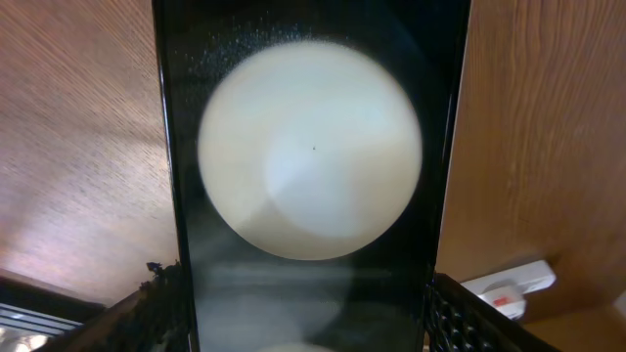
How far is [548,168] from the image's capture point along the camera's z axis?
0.296 m

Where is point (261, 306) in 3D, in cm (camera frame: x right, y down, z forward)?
(-1.5, 3.8, 9.2)

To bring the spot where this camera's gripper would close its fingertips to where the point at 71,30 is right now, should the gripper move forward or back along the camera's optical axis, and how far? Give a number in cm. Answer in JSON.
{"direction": "forward", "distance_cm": 6.0}

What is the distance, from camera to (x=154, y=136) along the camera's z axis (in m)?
0.209

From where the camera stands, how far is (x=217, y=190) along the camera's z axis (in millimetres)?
81

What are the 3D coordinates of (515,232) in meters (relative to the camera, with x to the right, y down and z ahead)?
(0.247, 0.068, 0.385)

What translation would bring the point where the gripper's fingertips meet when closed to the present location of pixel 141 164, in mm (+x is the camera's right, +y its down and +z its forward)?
(-122, -42, 131)

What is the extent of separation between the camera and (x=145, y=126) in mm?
202

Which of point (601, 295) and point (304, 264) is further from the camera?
point (601, 295)

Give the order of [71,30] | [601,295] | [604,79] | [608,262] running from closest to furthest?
[71,30] → [604,79] → [608,262] → [601,295]

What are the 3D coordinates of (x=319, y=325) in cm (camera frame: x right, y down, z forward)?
(0.2, 4.4, 9.4)

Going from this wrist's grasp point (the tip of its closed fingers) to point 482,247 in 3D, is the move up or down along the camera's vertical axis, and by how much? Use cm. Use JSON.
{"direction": "down", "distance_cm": 5.8}

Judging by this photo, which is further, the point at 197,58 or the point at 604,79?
the point at 604,79

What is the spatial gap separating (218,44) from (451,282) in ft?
0.273

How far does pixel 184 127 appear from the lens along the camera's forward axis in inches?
3.02

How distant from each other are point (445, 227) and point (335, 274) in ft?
0.975

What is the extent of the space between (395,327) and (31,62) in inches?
8.36

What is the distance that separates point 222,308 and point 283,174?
45mm

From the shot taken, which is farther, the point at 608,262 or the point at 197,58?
the point at 608,262

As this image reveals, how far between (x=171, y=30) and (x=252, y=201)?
0.044m

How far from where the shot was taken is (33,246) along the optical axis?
281 millimetres

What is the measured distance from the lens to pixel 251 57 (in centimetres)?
7.3

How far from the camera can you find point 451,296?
0.080 meters

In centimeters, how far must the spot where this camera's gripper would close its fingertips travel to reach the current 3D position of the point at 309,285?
0.5

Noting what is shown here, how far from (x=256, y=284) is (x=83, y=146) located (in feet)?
0.610

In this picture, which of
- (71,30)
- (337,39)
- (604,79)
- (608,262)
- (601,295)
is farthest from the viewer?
(601,295)

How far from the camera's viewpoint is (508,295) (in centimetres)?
44.5
